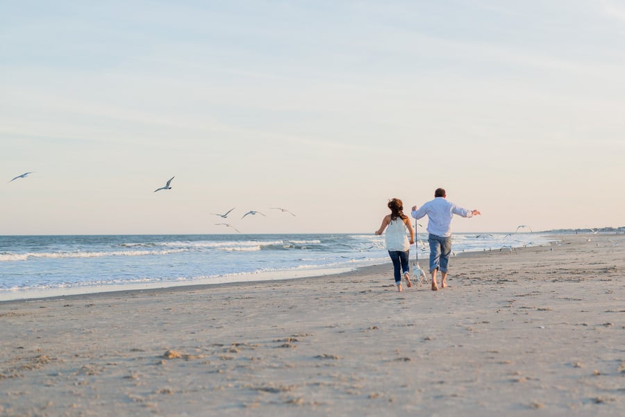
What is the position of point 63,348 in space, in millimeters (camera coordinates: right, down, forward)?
(-2589, 1455, 6625)

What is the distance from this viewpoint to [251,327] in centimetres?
750

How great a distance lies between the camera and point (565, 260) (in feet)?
72.6

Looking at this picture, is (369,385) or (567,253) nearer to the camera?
(369,385)

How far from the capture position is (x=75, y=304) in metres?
11.9

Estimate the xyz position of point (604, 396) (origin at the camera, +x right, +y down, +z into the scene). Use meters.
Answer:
(1.91, 1.23, 4.17)

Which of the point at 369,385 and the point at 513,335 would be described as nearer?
the point at 369,385

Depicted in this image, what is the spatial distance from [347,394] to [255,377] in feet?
2.88

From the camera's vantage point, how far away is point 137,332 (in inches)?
297

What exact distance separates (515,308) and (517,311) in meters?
0.36

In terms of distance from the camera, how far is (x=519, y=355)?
5402mm

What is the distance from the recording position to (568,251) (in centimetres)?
3127

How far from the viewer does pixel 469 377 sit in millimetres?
4695

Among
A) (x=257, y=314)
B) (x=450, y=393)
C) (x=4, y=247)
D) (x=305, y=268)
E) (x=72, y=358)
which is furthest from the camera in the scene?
(x=4, y=247)

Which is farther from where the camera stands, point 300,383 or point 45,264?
point 45,264

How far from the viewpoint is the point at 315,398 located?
4262 mm

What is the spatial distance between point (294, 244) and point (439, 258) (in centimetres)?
4638

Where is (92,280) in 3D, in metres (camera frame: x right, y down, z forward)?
(-6.35, 2.07, 18.34)

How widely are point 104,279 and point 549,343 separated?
51.0 feet

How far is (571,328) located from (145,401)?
14.8ft

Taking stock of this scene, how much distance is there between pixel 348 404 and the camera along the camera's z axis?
4.12 meters

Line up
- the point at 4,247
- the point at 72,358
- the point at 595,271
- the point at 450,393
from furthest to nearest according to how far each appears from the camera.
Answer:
1. the point at 4,247
2. the point at 595,271
3. the point at 72,358
4. the point at 450,393

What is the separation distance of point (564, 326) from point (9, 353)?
5.81 meters
